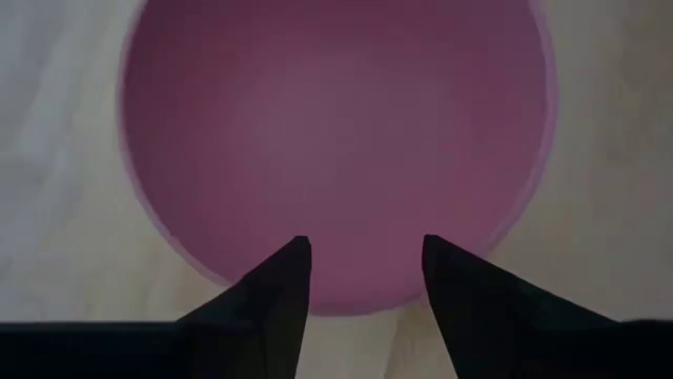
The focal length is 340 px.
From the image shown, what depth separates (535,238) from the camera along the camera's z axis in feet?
0.65

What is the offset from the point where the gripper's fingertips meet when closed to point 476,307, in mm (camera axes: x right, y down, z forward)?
(20, 6, -36)

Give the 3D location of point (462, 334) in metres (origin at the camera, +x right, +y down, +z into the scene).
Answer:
(0.029, 0.033, 0.080)

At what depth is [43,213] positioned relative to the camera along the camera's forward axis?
0.27 metres

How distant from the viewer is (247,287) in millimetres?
70

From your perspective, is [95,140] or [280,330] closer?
[280,330]

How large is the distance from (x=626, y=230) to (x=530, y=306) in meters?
0.18

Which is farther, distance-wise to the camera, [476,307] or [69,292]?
[69,292]

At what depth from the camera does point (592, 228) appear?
19.4cm

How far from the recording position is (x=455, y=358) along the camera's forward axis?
84mm

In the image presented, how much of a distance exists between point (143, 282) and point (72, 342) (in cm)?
24.5

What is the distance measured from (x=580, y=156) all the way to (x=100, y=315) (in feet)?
1.12

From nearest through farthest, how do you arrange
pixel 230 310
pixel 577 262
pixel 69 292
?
1. pixel 230 310
2. pixel 577 262
3. pixel 69 292

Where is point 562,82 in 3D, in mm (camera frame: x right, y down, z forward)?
(139, -69, 211)

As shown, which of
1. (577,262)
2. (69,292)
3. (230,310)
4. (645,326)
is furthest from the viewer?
(69,292)

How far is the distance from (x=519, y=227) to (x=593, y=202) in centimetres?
4.3

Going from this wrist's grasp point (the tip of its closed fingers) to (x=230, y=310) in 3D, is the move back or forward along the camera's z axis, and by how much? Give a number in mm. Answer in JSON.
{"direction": "back", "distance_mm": 48}

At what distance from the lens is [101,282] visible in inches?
9.93

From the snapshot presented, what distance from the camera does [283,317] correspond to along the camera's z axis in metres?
0.07

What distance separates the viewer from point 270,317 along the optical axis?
6.2cm

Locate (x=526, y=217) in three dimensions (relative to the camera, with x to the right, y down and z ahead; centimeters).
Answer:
(11.2, 1.4, 20.2)

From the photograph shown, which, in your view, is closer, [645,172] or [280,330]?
[280,330]

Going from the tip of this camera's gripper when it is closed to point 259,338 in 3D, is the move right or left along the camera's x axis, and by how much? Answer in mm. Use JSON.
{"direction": "left", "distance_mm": 23}

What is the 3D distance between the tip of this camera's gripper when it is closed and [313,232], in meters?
0.05

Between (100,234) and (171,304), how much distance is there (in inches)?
3.28

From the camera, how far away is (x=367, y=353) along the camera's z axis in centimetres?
20.8

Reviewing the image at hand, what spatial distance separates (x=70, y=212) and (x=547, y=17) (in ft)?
1.23
